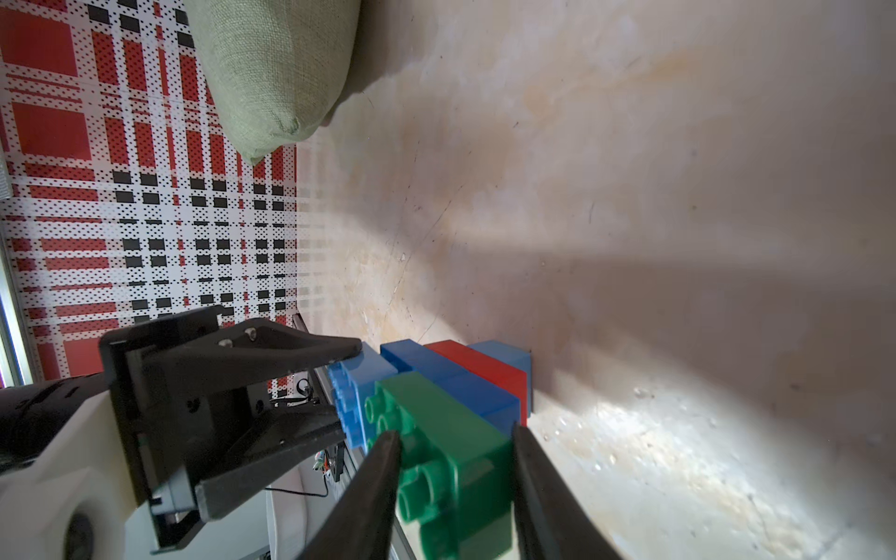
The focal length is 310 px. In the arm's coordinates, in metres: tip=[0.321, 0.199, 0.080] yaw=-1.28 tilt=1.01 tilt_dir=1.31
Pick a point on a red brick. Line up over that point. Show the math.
Red brick: at (485, 370)
Spot straight below the gripper: (453, 454)
Gap right in the image ≈ -0.027 m (measured parallel to the ground, though from here the point appears right of the landing spot)
Gap up in the image ≈ 0.011 m
Image right, in the arm's axes = (cos(yaw), sin(yaw)) = (cos(-1.28), sin(-1.28)) = (0.287, -0.958)
Image up, in the arm's axes = (-sin(yaw), cos(yaw)) = (0.958, 0.287)
Move = gap right × image right + gap up × image up = -0.027 × (0.287, -0.958) + 0.011 × (0.958, 0.287) = (0.003, 0.029) m
Target = tip + move = (0.321, 0.199) + (0.003, 0.029) = (0.324, 0.228) m
Length of the move = √(0.003² + 0.029²) = 0.029 m
Lined up before the move (within 0.02 m)? 0.029 ≥ 0.02, so no
